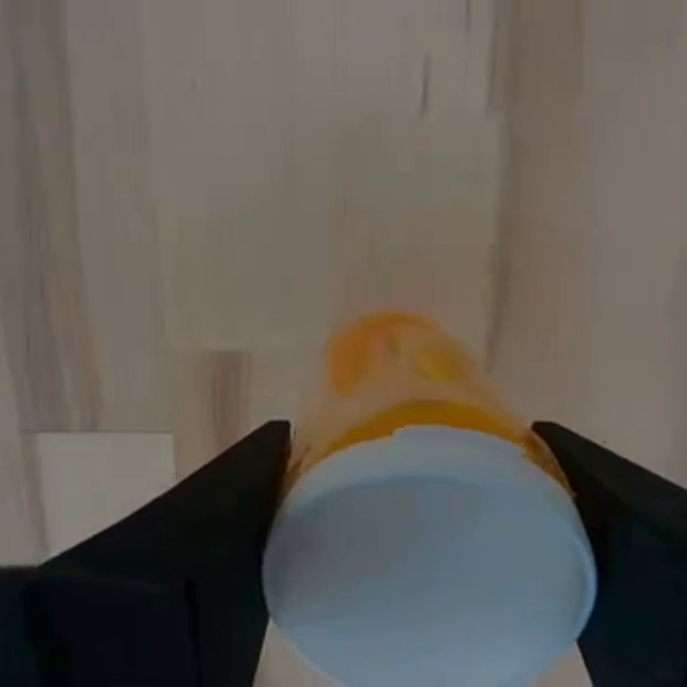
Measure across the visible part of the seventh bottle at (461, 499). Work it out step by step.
True span ≈ 3.7 cm
Edges: (279, 499), (573, 499)
Span in the image = 573 - 279 = 294 px
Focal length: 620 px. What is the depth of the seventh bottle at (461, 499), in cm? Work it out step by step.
Distance = focal length * true span / span in the image = 620 * 3.7 / 294 = 7.8 cm
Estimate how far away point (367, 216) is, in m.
0.17
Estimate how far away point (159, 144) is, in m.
0.16
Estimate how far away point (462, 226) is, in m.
0.17
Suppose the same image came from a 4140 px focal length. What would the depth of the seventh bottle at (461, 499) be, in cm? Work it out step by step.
Distance = focal length * true span / span in the image = 4140 * 3.7 / 294 = 52.1 cm
